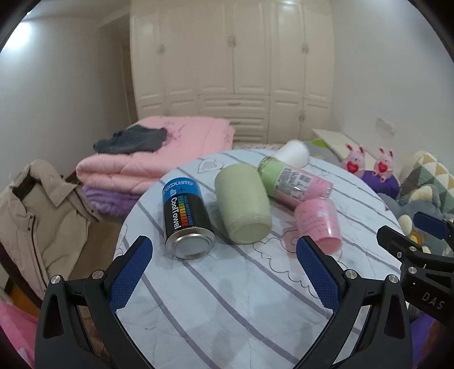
Pulled directly away from the camera, would the pale green cup at pixel (241, 204) lead the way ahead of the white paper cup at pixel (293, 152)?
A) no B) yes
A)

Towing the white paper cup at pixel (293, 152) and the pale green cup at pixel (241, 204) away from the lens together, is the white paper cup at pixel (293, 152) the trailing one?
A) no B) yes
A)

